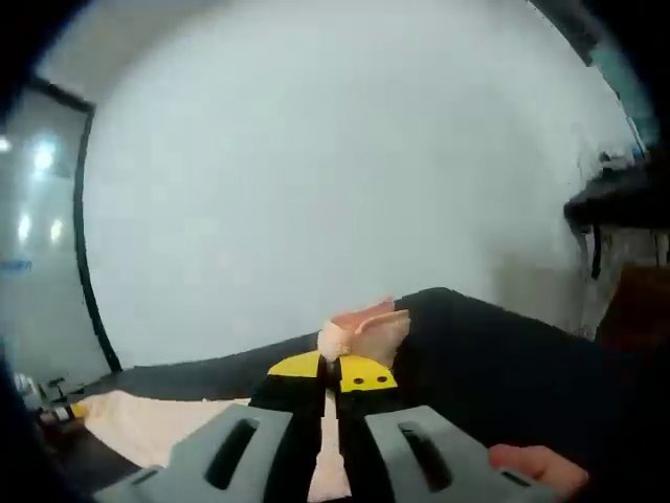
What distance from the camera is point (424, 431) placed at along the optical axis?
0.154 ft

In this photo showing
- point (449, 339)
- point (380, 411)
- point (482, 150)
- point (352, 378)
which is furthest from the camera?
point (482, 150)

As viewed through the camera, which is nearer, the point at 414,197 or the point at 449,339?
the point at 449,339

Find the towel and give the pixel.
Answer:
[157,419]

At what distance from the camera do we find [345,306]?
483mm

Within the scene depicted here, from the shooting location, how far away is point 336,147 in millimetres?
472

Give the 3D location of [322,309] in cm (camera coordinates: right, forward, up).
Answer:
(-2.5, 48.5, -13.1)

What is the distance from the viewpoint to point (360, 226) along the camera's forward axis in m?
0.48

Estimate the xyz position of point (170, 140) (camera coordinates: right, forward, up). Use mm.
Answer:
(-508, 483, 341)

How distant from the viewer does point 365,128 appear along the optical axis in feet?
1.53

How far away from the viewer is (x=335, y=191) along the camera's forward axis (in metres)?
0.48

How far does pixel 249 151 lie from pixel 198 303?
0.41m

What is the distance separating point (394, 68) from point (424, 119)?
0.19 meters

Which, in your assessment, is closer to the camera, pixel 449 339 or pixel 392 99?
pixel 449 339

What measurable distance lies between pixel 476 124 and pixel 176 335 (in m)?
1.06

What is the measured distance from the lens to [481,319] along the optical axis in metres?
0.24

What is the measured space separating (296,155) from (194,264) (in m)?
0.38

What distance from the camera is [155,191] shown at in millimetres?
489
